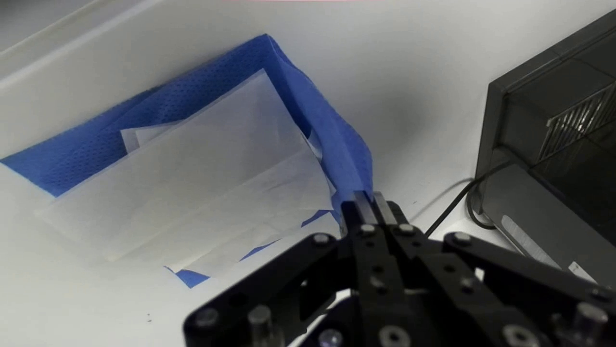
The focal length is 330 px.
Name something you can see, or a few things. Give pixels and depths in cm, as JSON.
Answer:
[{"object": "placemat", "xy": [177, 99], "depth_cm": 22.8}, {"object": "napkins", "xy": [212, 166], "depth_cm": 27.7}]

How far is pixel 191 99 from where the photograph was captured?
0.232m

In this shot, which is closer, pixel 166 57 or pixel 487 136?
pixel 166 57

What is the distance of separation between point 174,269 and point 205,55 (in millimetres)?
239

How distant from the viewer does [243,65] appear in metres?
0.229

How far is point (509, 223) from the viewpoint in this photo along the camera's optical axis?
1.605ft

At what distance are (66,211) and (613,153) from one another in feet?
1.807

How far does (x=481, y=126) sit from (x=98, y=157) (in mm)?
420

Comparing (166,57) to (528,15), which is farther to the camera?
(528,15)

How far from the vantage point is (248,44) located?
0.729ft

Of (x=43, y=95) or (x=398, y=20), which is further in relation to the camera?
(x=398, y=20)

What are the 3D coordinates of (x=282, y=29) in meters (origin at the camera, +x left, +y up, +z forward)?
(0.015, 0.100, 0.230)

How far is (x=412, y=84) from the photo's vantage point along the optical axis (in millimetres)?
318

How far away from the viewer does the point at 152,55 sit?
0.681 ft

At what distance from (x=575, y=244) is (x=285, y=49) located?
0.382 metres

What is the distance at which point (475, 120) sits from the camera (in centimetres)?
40.7

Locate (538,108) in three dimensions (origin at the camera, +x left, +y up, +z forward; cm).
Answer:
(-23.2, 6.3, 32.5)

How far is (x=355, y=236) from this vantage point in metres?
0.119
